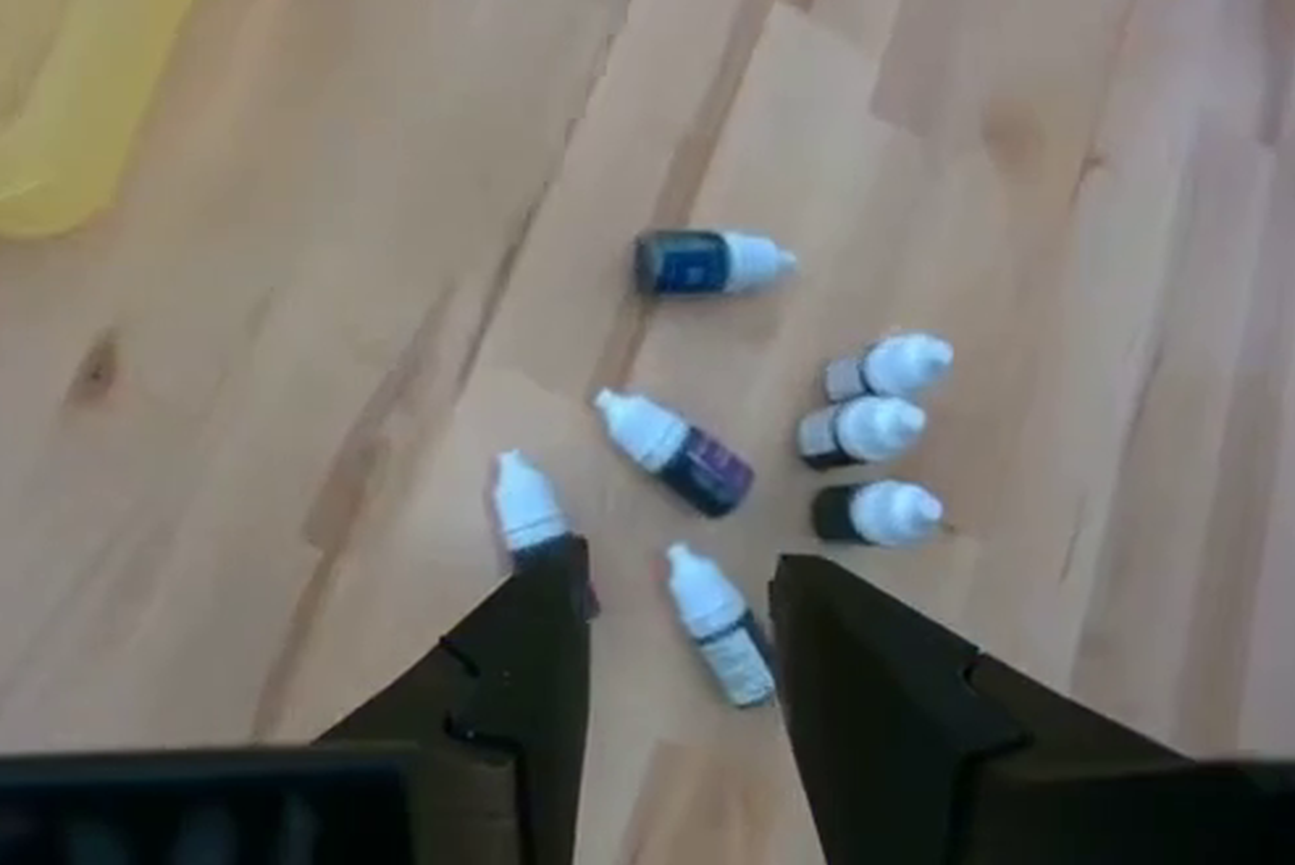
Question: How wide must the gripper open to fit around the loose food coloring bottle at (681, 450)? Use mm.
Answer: The physical width of the loose food coloring bottle at (681, 450) comes out to 19 millimetres.

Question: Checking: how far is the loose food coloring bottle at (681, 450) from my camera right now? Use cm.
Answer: Measured from the camera, the loose food coloring bottle at (681, 450) is 23.4 centimetres away.

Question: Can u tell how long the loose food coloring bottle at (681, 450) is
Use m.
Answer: Judging from the image, the loose food coloring bottle at (681, 450) is about 0.049 metres long.

